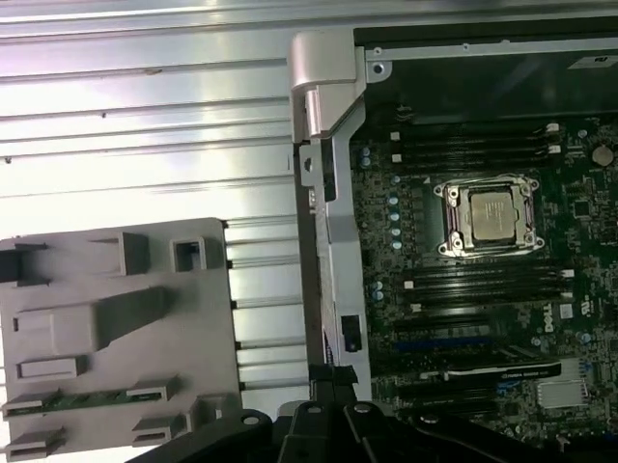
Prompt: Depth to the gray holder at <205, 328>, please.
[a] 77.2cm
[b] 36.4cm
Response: [b] 36.4cm

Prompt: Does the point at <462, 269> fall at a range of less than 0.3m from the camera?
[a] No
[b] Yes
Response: [a] No

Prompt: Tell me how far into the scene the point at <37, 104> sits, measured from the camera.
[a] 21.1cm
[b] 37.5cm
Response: [b] 37.5cm

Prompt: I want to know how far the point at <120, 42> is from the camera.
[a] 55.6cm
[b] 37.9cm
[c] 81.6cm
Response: [b] 37.9cm

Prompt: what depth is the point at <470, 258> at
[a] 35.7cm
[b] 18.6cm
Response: [a] 35.7cm

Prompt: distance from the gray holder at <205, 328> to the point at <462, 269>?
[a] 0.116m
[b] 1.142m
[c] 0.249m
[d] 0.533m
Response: [c] 0.249m

